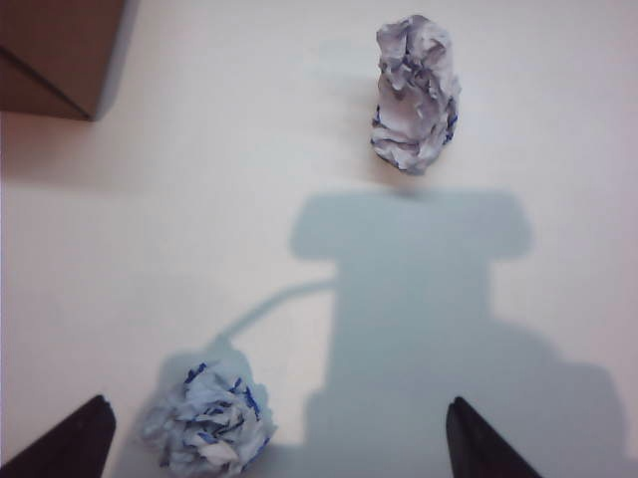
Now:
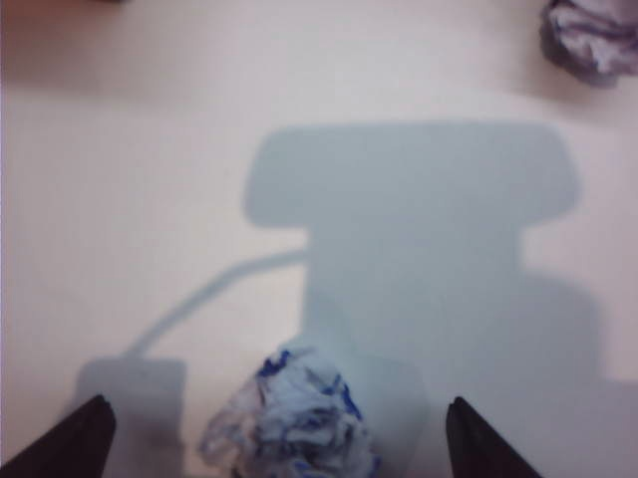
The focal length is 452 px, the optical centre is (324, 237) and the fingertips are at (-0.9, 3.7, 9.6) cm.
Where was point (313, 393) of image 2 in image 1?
[219, 391]
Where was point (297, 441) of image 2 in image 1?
[204, 421]
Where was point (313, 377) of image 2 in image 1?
[219, 380]
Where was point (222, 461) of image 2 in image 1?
[157, 442]
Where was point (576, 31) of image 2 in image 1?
[386, 142]
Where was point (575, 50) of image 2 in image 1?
[384, 155]
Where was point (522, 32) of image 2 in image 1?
[362, 140]
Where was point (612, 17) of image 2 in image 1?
[406, 134]
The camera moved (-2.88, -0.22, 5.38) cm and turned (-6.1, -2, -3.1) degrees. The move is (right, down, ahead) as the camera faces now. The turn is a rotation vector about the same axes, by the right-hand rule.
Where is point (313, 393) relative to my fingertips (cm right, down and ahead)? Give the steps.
In image 1: (219, 391)
Lens distortion: small
Without the rotation = (219, 391) rotated by (6.1, 2, 3.1) degrees = (232, 333)
Parallax in x = 232 - 313 = -81 px
Pixels from centre = 232 - 324 = -92 px
Depth = (focal length * move right - pixels from centre * move ahead) / parallax = (452 * (-2.88) - (-92) * 5.38) / (-81) = (-1301.76 - (-494.96)) / (-81) = -806.8 / (-81) = 10.0 cm
Right of the camera = (x - centre x) * depth / focal length = (313 - 324) * 10.0 / 452 = -0.2 cm
Down from the camera = (y - centre y) * depth / focal length = (393 - 237) * 10.0 / 452 = 3.5 cm
From the fingertips = (right, down, depth) - fingertips = (-0.2, 3.5, 10.0) - (-0.9, 3.7, 9.6) = (0.7, -0.2, 0.4) cm
If I closed now, would that point be between the fingertips? yes
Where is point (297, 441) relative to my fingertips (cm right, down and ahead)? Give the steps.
In image 1: (204, 421)
Lens distortion: small
Without the rotation = (204, 421) rotated by (6.1, 2, 3.1) degrees = (217, 360)
Parallax in y = 360 - 441 = -81 px
Pixels from centre = 360 - 237 = 123 px
Depth = (focal length * move down - pixels from centre * move ahead) / parallax = (452 * (-0.22) - 123 * 5.38) / (-81) = (-99.44 - 661.74) / (-81) = -761.18 / (-81) = 9.4 cm
Right of the camera = (x - centre x) * depth / focal length = (297 - 324) * 9.4 / 452 = -0.6 cm
Down from the camera = (y - centre y) * depth / focal length = (441 - 237) * 9.4 / 452 = 4.2 cm
From the fingertips = (right, down, depth) - fingertips = (-0.6, 4.2, 9.4) - (-0.9, 3.7, 9.6) = (0.3, 0.5, -0.2) cm
If I closed now, would that point be between the fingertips? yes
